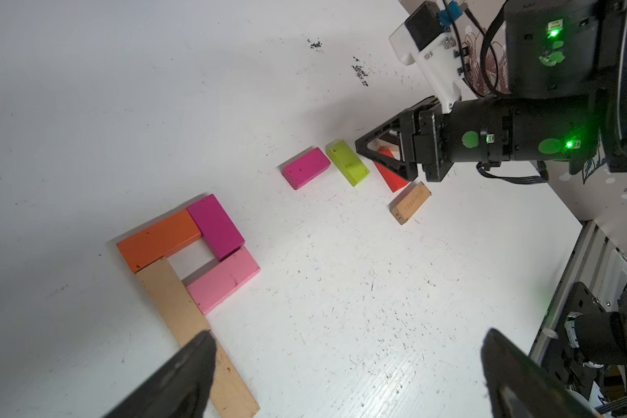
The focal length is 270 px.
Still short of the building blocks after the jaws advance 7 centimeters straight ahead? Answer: Yep.
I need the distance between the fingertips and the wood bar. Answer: About 21.1 centimeters.
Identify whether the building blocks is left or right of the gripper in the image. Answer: Left.
